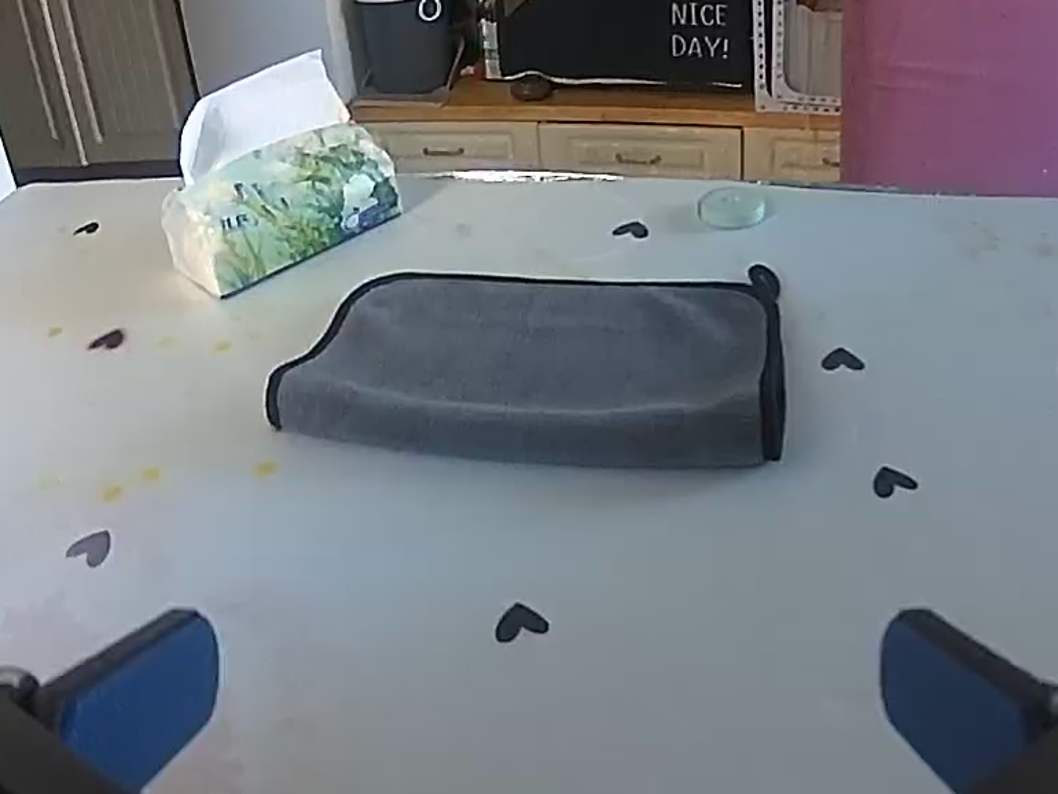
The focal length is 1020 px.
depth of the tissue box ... 75.6 centimeters
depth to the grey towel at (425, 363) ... 63.7 centimeters
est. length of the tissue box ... 18.9 centimeters
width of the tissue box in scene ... 9.5 centimeters
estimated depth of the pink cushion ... 180.1 centimeters
